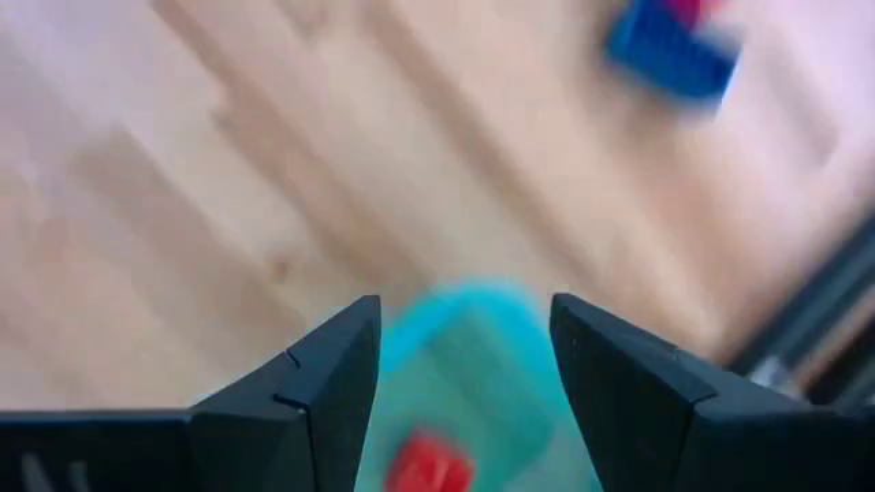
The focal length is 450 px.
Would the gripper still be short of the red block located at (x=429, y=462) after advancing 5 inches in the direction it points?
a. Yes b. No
b
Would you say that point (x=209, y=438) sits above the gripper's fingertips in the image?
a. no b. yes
a
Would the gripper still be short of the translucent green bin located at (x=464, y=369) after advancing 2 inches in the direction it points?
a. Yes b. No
a
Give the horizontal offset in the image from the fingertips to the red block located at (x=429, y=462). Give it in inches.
0.5 inches left
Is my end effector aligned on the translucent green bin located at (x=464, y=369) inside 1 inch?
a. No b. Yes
a
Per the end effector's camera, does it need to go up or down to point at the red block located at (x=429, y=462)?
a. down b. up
a
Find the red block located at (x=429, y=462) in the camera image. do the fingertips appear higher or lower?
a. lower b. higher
b
